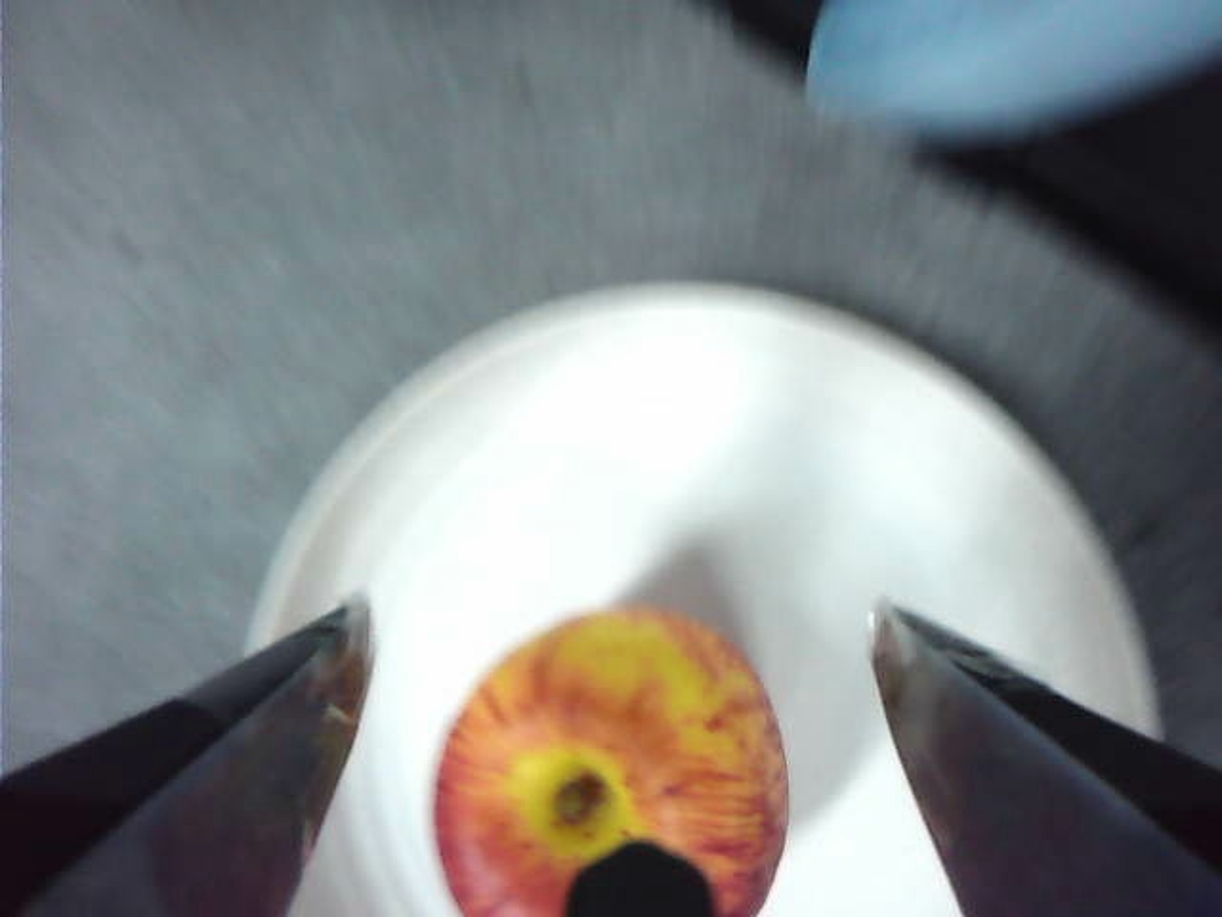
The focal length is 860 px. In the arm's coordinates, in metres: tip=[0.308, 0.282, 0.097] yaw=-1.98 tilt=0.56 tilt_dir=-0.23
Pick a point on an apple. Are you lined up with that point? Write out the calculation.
Apple: at (625, 726)
Where the gripper would land: (639, 621)
Gap right in the picture ≈ -0.001 m
Gap up in the picture ≈ -0.018 m
Picture right, in the arm's axes = (cos(yaw), sin(yaw)) = (cos(-1.98), sin(-1.98)) = (-0.398, -0.917)
Picture up, in the arm's axes = (-sin(yaw), cos(yaw)) = (0.917, -0.398)
Move = gap right × picture right + gap up × picture up = -0.001 × (-0.398, -0.917) + (-0.018) × (0.917, -0.398) = (-0.016, 0.008) m
Goal = tip + move = (0.308, 0.282) + (-0.016, 0.008) = (0.292, 0.290) m
Distance to move = √((-0.016)² + 0.008²) = 0.018 m
Lined up (within 0.02 m)? 0.018 < 0.02, so yes
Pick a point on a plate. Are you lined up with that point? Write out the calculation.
Plate: at (736, 457)
Where the gripper would land: (639, 621)
Gap right in the picture ≈ 0.020 m
Gap up in the picture ≈ 0.039 m
Picture right, in the arm's axes = (cos(yaw), sin(yaw)) = (cos(-1.98), sin(-1.98)) = (-0.398, -0.917)
Picture up, in the arm's axes = (-sin(yaw), cos(yaw)) = (0.917, -0.398)
Move = gap right × picture right + gap up × picture up = 0.020 × (-0.398, -0.917) + 0.039 × (0.917, -0.398) = (0.028, -0.034) m
Goal = tip + move = (0.308, 0.282) + (0.028, -0.034) = (0.336, 0.248) m
Distance to move = √(0.028² + (-0.034)²) = 0.044 m
Lined up (within 0.02 m)? 0.044 ≥ 0.02, so no
